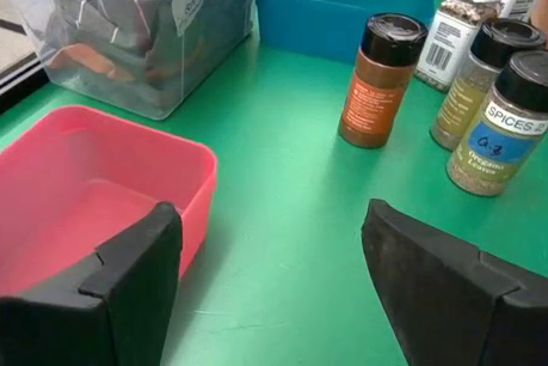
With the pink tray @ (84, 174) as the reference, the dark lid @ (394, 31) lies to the right in the picture.
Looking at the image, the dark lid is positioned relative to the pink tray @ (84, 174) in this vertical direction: up.
